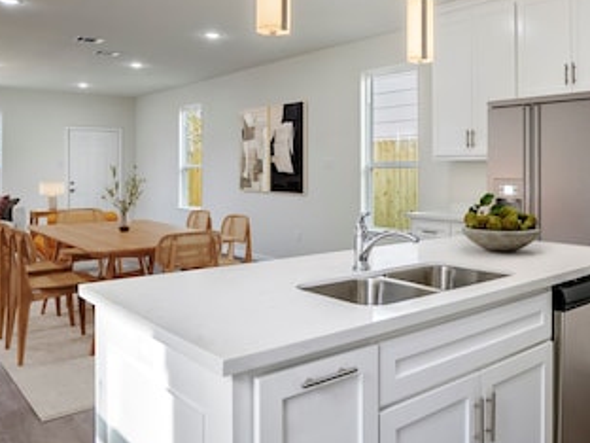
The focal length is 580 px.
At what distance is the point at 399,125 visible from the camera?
221 inches

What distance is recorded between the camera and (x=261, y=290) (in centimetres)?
184

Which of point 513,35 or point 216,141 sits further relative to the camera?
point 216,141

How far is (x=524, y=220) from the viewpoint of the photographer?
2.41 metres

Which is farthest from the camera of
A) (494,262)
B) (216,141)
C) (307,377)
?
(216,141)

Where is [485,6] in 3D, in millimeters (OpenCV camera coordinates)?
(1474, -1672, 4188)

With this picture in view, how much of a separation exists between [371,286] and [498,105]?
7.69 ft

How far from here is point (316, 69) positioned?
21.8 feet

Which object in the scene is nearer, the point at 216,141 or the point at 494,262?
the point at 494,262

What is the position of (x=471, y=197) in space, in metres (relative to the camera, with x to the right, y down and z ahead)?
(1.53, -0.20, 4.80)

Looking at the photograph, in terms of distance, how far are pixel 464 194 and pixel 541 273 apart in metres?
3.00

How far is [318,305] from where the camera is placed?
163cm

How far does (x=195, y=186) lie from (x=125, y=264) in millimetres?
2170

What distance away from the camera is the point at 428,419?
1617mm

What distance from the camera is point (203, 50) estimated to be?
678cm

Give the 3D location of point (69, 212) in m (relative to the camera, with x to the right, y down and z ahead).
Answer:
(-2.27, -0.12, 6.48)

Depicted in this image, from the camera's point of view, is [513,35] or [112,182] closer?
[513,35]

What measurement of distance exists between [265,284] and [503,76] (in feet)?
9.86

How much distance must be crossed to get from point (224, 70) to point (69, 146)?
4.08 metres

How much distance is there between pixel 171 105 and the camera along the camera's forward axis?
10.1 metres

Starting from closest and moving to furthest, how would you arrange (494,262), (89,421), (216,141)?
(494,262)
(89,421)
(216,141)

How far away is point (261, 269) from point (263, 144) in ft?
18.4

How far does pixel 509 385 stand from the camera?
1.85m
